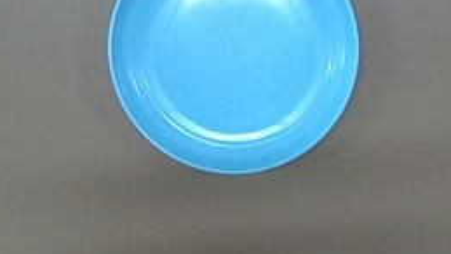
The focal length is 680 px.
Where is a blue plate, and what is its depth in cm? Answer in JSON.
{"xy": [232, 53], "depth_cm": 54.9}
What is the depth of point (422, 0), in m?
0.551
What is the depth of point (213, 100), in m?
0.553
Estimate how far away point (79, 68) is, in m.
0.556
